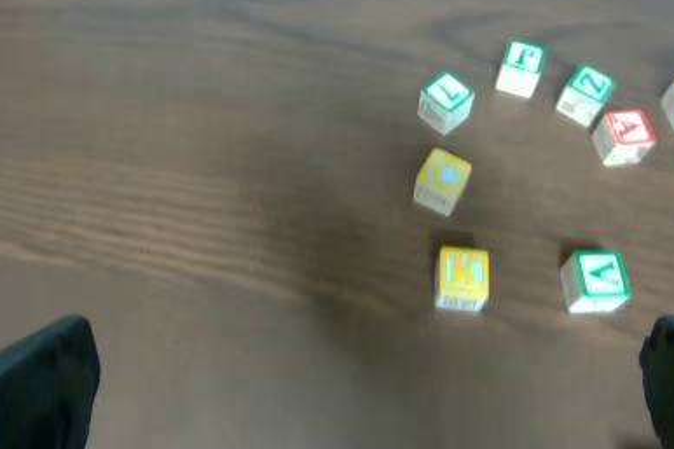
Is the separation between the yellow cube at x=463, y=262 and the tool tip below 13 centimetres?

nope

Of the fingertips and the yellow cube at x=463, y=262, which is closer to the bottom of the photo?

the fingertips

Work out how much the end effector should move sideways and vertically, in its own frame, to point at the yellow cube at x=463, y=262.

6.1 centimetres right, 14.9 centimetres down

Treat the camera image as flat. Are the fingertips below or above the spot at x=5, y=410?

above

